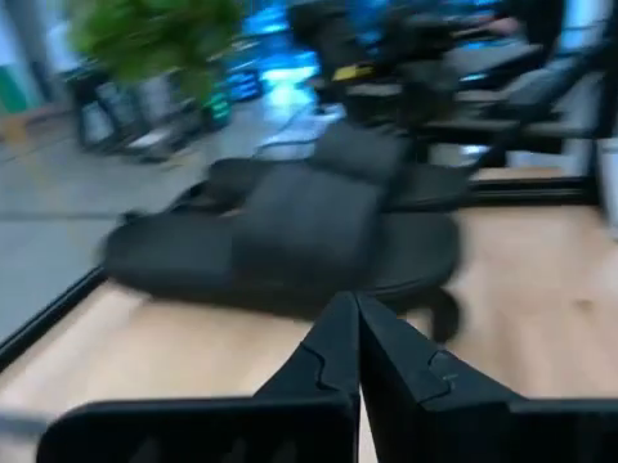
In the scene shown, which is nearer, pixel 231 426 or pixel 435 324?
pixel 231 426

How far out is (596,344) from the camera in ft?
1.340

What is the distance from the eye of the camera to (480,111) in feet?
1.683

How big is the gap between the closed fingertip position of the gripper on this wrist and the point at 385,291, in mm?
216

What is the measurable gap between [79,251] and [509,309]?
2.853 meters

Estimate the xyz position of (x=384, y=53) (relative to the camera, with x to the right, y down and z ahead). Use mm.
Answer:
(97, -229, 535)

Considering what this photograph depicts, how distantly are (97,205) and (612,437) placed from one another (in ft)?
12.401

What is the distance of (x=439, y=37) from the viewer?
495 millimetres

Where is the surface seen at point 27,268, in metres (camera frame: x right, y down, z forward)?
(-1.753, 0.229, 2.611)

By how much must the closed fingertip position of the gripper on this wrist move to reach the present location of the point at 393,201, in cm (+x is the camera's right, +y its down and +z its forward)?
(6.1, -4.7, 25.4)

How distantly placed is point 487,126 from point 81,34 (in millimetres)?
487

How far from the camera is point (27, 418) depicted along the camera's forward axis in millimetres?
406

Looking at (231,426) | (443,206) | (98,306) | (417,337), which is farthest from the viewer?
(98,306)

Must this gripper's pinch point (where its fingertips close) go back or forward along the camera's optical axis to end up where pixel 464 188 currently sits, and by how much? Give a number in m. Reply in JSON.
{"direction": "forward", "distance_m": 0.255}

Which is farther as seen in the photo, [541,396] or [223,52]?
[223,52]

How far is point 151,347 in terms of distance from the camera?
0.488 m

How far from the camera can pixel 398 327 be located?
83 millimetres

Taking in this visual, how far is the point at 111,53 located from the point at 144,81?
44 millimetres

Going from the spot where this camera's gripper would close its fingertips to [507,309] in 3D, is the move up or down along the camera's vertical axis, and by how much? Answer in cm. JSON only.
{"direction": "down", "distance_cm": 6.9}

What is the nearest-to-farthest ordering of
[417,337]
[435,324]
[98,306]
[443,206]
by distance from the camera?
[417,337], [443,206], [435,324], [98,306]

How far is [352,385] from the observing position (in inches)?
2.40

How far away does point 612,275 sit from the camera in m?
0.504

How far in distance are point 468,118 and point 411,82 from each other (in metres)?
0.090

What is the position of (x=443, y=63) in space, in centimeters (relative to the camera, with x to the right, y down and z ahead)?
(16.2, -20.2, 49.9)

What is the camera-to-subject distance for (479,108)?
515mm

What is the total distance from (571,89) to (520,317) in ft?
1.177

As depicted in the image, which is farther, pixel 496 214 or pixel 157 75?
pixel 496 214
